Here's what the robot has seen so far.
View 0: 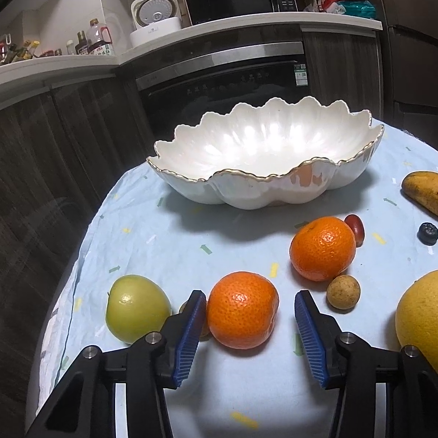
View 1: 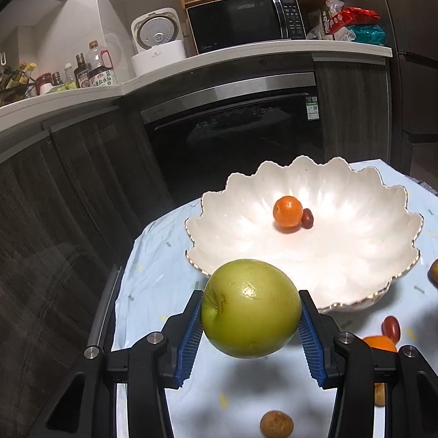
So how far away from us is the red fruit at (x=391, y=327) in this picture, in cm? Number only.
17.2
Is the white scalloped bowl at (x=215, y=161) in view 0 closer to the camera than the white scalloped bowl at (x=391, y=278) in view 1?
no
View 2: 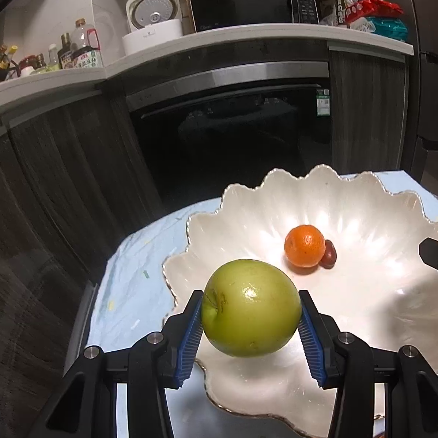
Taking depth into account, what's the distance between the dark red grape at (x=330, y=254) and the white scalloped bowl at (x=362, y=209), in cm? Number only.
8.4
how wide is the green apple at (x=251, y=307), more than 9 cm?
no
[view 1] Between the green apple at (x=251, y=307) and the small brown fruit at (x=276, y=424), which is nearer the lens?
green apple
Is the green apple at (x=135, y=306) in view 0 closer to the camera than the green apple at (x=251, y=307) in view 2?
no
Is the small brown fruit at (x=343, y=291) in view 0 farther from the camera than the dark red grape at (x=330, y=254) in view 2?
no
